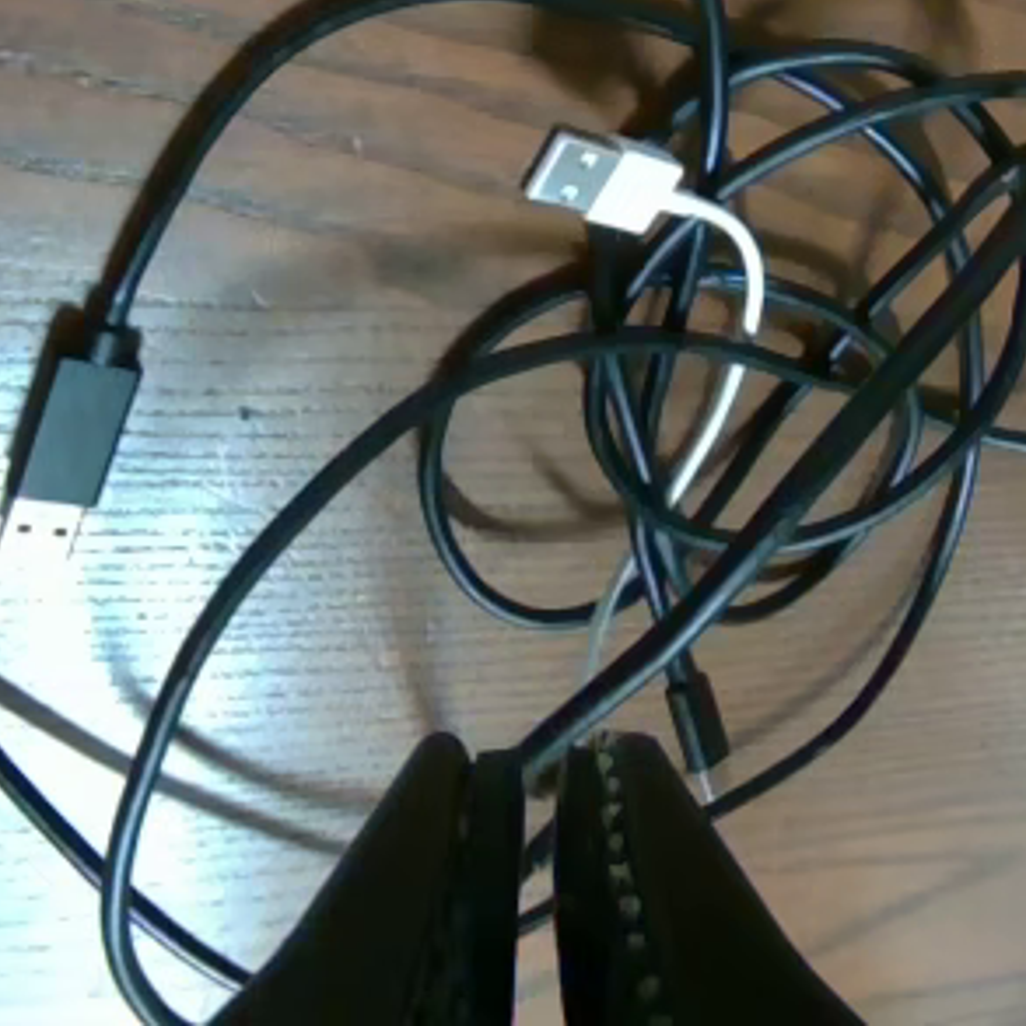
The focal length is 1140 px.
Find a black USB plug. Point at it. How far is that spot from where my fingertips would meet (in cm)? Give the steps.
Where the fingertips would meet: pixel (528, 800), depth ~ 9.5 cm
Black USB plug: pixel (85, 390), depth ~ 18.7 cm
Ahead = object depth - fingertip depth = 18.7 - 9.5 = 9.2 cm
Right of the fingertips ~ -7.4 cm
Down from the fingertips ~ -3.5 cm
Total distance = sqrt(ahead**2 + right**2 + down**2) = sqrt(9.2**2 + (-7.4)**2 + (-3.5)**2) = 12.3 cm
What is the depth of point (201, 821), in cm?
24.4
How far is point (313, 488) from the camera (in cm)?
21.4
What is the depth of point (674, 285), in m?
0.217
